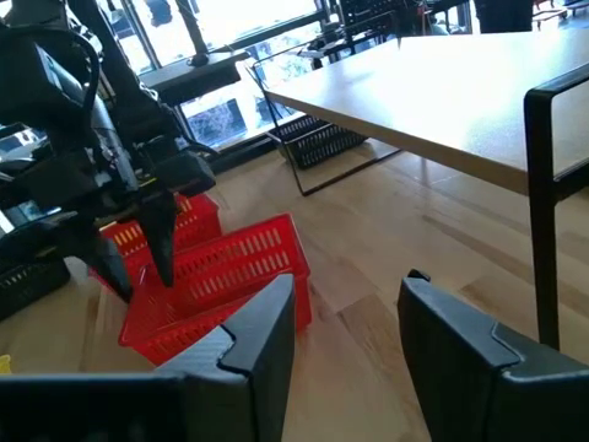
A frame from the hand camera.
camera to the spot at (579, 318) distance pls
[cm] About 26.2 cm
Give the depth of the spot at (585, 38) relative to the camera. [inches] About 11.7 in
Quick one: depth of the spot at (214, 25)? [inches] About 89.6 in
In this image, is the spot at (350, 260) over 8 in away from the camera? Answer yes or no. Yes
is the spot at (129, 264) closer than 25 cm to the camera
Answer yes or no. No
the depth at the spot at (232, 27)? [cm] About 228.3 cm
